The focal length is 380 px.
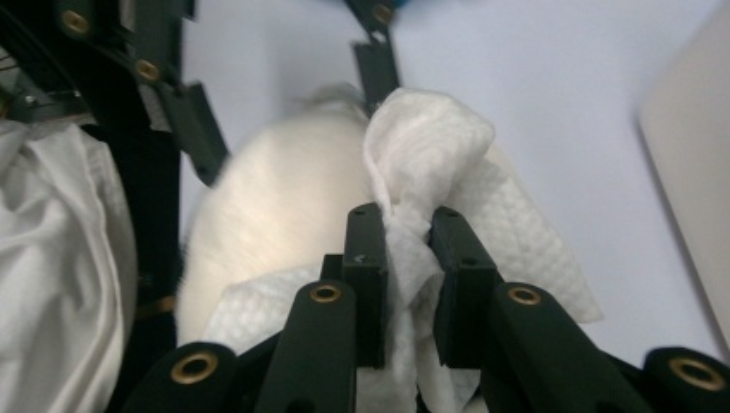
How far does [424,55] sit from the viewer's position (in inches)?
12.50

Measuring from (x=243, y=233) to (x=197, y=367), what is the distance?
6.3 centimetres

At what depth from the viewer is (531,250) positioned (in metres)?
0.104

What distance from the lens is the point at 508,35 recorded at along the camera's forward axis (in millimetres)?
329

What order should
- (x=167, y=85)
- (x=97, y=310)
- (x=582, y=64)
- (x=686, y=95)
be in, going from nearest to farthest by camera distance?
1. (x=167, y=85)
2. (x=686, y=95)
3. (x=97, y=310)
4. (x=582, y=64)

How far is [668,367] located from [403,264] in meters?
0.047

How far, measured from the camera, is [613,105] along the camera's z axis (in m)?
0.289

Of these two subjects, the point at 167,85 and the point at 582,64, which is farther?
the point at 582,64

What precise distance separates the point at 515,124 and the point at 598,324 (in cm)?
14.8

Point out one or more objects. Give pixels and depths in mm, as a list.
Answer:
- wet wipe (431, 183): 94 mm

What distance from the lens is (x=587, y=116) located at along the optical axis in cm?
28.4

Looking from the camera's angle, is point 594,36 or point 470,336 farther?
point 594,36

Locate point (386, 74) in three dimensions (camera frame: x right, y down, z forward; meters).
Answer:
(0.008, -0.048, 0.138)

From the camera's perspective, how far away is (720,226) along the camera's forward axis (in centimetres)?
20.1

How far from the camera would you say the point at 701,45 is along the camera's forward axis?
214mm

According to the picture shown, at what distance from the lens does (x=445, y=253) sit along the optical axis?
0.079 metres

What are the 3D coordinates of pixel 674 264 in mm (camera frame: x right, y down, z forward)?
(189, 35, 227)

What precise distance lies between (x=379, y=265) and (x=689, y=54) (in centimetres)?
26.5
